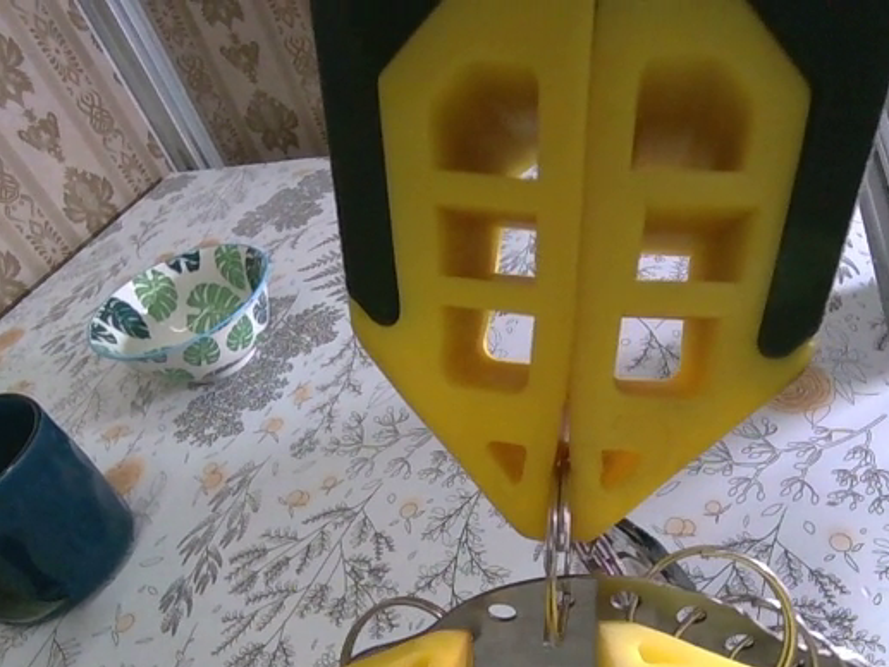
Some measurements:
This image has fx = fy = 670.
Tell me the width of the leaf-patterned bowl in the real world. Use inches.
approximately 4.5 inches
I'd like the distance from the camera to the leaf-patterned bowl. Use inches.
approximately 19.1 inches
What's the camera depth reading for the blue mug (inches)?
approximately 12.2 inches
